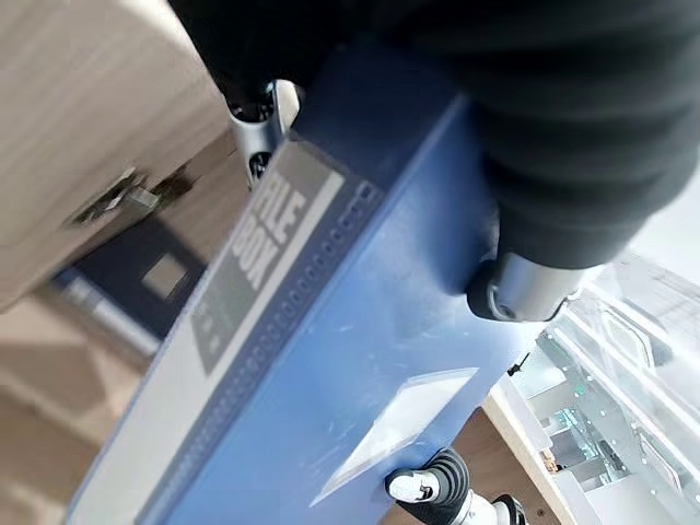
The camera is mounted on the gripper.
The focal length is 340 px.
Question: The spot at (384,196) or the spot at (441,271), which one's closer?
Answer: spot at (384,196)

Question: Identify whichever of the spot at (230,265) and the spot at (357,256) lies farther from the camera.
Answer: spot at (230,265)

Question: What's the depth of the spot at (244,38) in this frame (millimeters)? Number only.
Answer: 76

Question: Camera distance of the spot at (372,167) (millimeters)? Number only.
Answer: 76

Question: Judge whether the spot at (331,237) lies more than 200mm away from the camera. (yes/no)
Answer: No

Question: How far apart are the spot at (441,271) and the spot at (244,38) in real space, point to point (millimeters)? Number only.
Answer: 73

